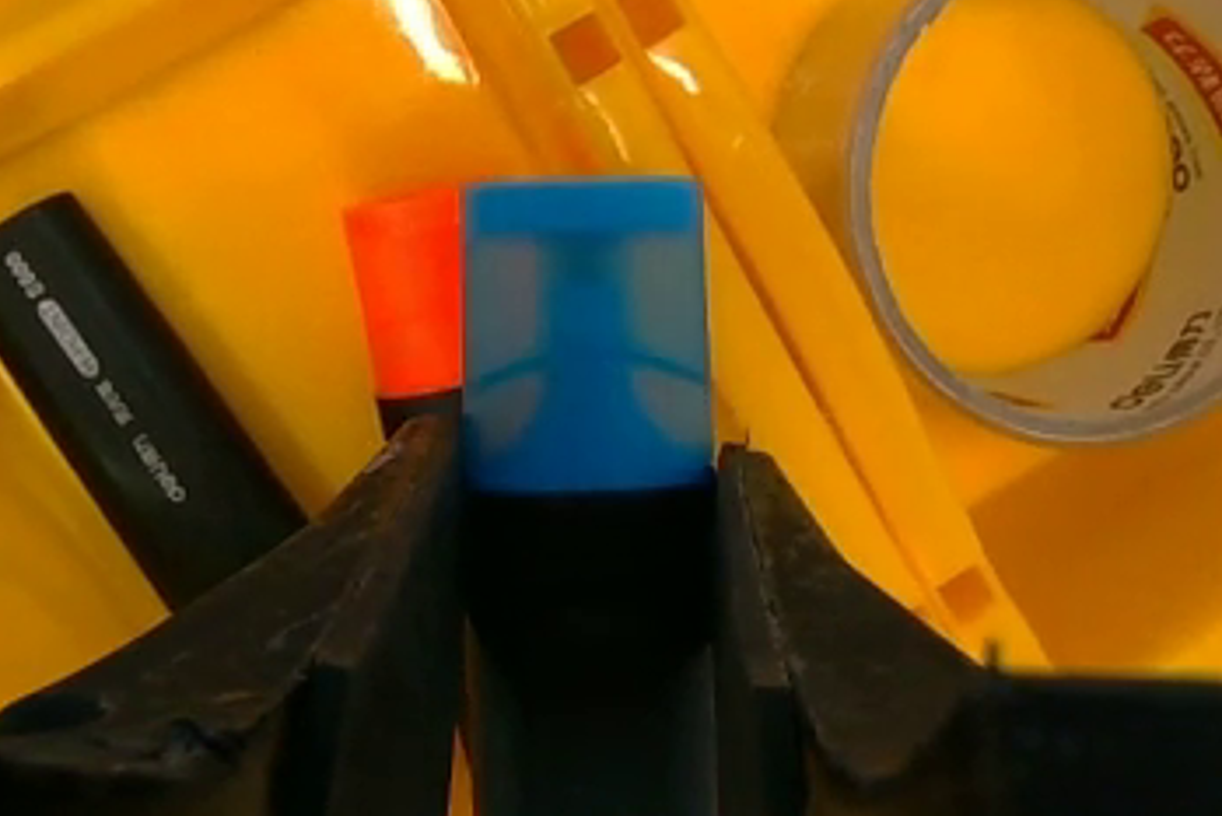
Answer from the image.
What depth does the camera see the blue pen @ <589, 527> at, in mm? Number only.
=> 136
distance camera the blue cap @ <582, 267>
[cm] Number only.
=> 13.7
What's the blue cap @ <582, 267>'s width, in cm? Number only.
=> 2.4
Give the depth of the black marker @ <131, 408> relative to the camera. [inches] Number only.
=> 8.8
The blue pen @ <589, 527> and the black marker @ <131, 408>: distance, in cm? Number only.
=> 11.8
